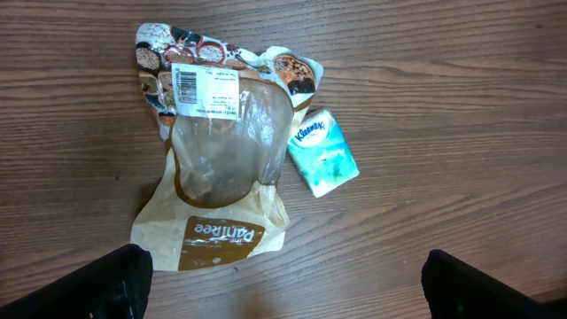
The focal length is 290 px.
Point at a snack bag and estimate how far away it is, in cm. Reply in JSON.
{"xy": [229, 96], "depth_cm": 22.1}
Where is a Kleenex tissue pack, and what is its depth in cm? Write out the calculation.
Location: (317, 147)
Edges: (303, 121), (339, 184)
Size in the image = sqrt((339 - 303)**2 + (184 - 121)**2) = 73 px
True size ~ 7.2 cm
Depth = focal length * true size / size in the image = 290 * 7.2 / 73 = 28.6 cm
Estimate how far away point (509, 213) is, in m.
0.393
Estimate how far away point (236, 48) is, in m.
0.225
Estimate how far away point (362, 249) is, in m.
0.353
